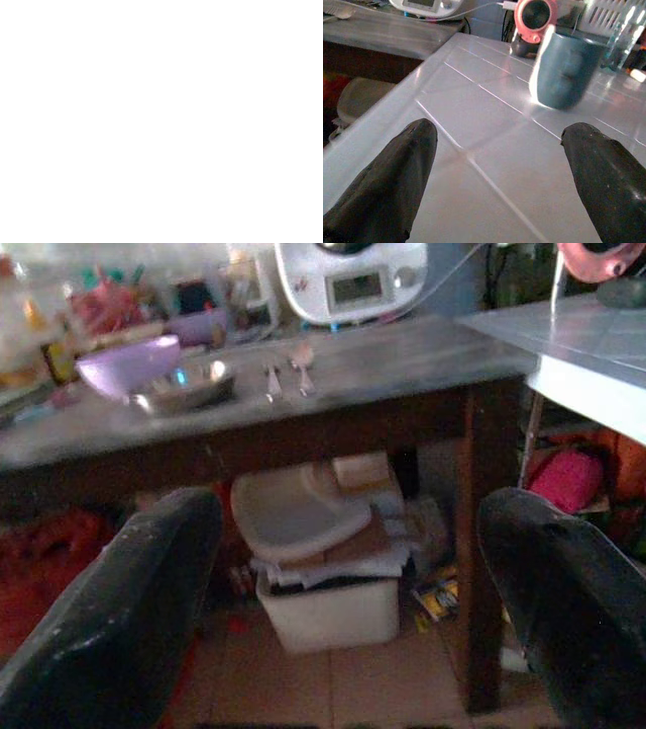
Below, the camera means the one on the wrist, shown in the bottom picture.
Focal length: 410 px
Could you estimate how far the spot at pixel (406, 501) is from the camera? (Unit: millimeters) In this image, the depth of the spot at pixel (406, 501) is roughly 1202 mm.
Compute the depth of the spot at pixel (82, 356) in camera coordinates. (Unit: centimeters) The camera is separated from the spot at pixel (82, 356) by 80.7 cm.
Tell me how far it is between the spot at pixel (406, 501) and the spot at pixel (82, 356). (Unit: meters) The straight-line distance between the spot at pixel (406, 501) and the spot at pixel (82, 356) is 0.876 m.
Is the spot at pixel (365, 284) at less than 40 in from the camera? yes
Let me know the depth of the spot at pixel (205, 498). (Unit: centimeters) The depth of the spot at pixel (205, 498) is 9.1 cm.
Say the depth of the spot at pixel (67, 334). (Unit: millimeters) Seen from the camera, the spot at pixel (67, 334) lies at a depth of 804 mm.
